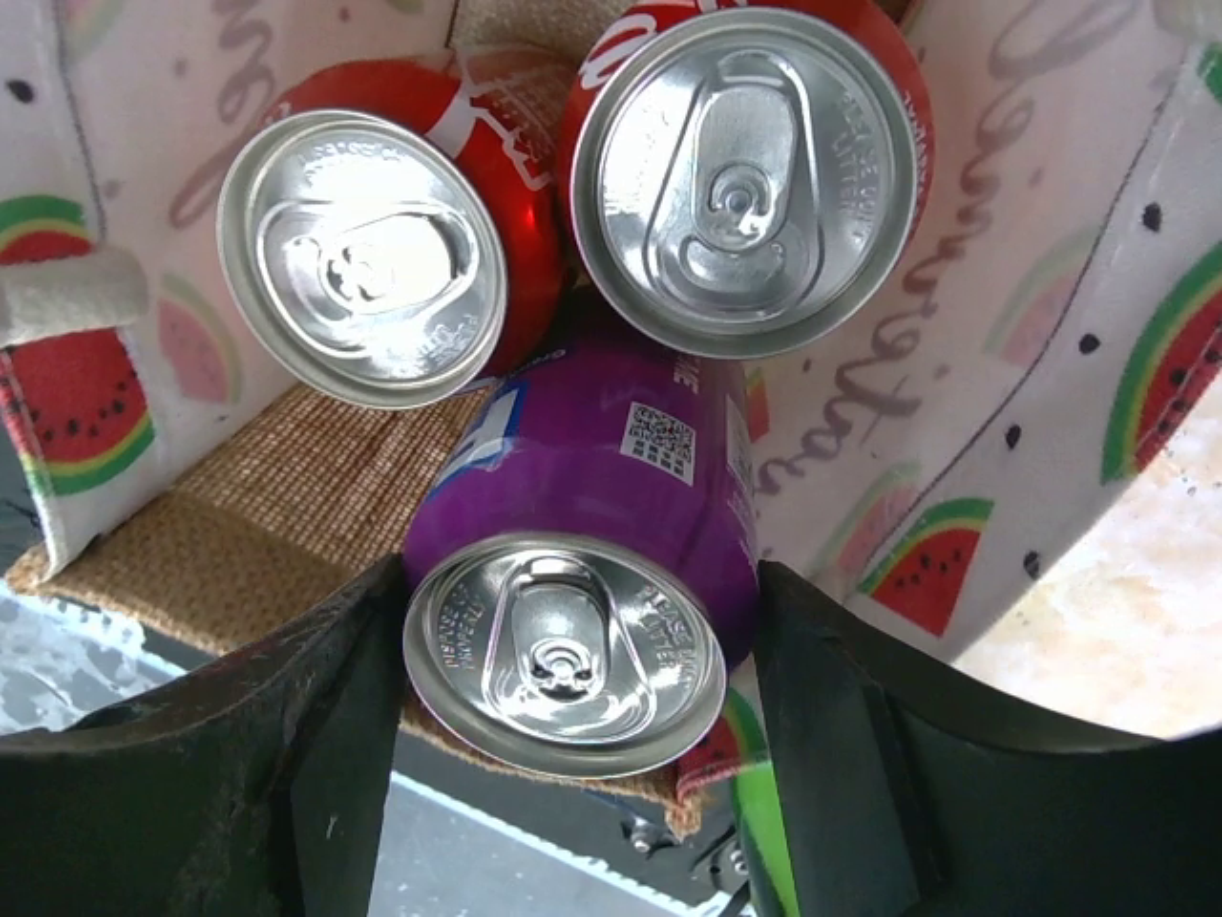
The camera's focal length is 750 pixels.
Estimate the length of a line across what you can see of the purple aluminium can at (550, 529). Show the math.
True size ≈ 5.8 cm
Edge pixels: (439, 477), (750, 624)
Size in the image = sqrt((750 - 439)^2 + (624 - 477)^2) = 344 px
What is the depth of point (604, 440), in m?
0.124
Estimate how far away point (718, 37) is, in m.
0.108
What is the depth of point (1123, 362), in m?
0.102
